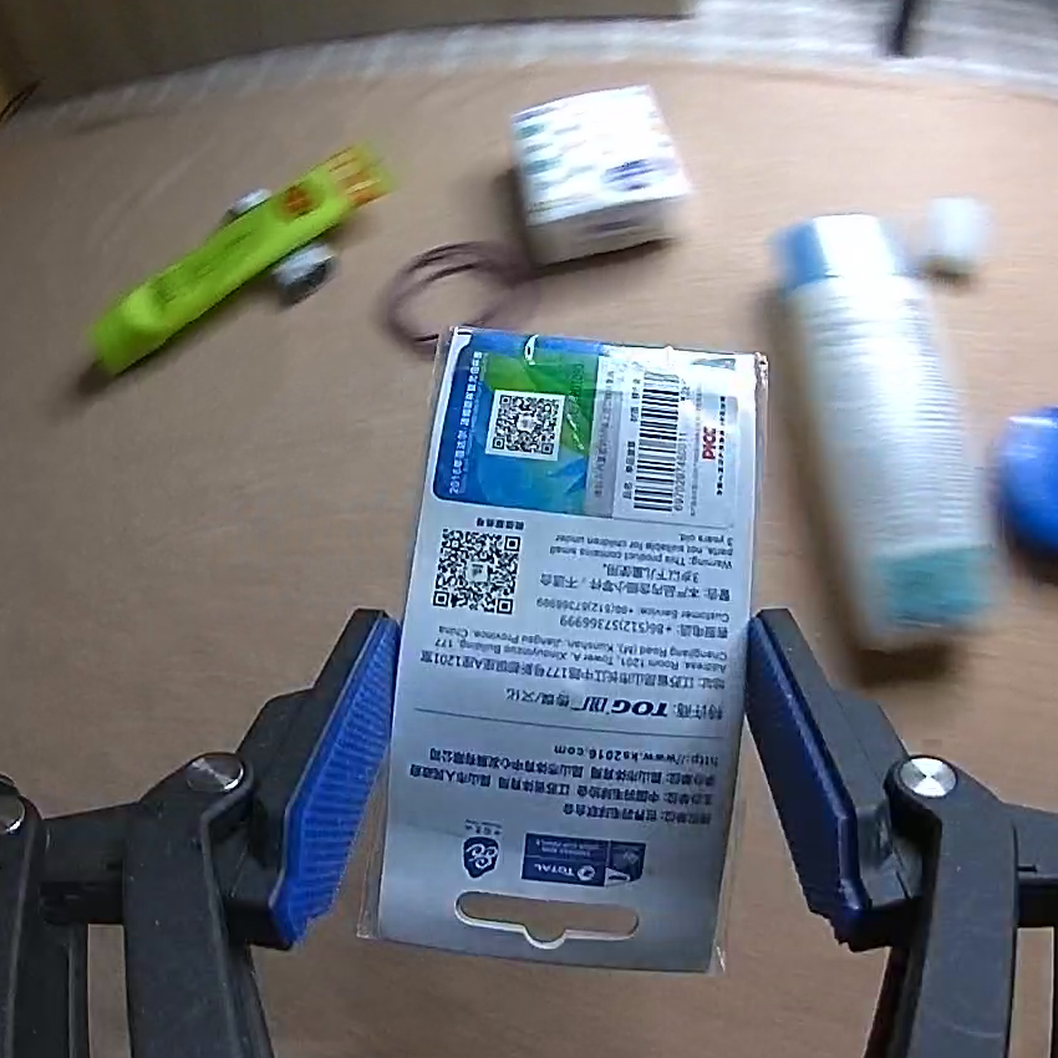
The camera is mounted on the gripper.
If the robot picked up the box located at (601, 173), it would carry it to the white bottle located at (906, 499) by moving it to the right in the frame.
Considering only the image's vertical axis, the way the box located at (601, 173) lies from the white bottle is up.
